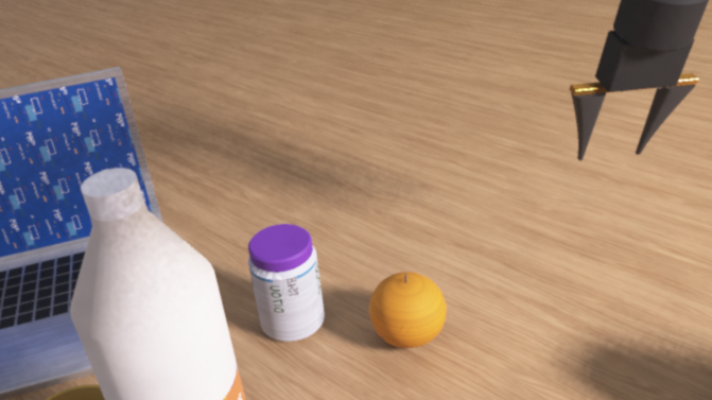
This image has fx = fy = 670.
Question: How far is the jar seen at <285, 281> from me, looking through this camera in centimeters? Just the number.
Answer: 63.4

Question: Can you see whether the surface at <410, 261> or the bottle seen at <158, 337> is farther from the camera?
Answer: surface at <410, 261>

Question: Between the surface at <279, 266> and the surface at <323, 87>, which is at greater depth?
Answer: surface at <323, 87>

Question: Straight-line distance, the jar seen at <285, 281> to the bottle seen at <158, 337> in centimeters? Just the number.
Answer: 26.5

Question: Which object, the surface at <680, 328> or the surface at <691, 53>, has more distance to the camera?
Answer: surface at <691, 53>

Question: How far off is the surface at <62, 336> from whoever took this picture in centimeters? Just the number.
Answer: 69.4

Question: Range to the surface at <682, 222> in centimeters? Just the number.
Answer: 80.8

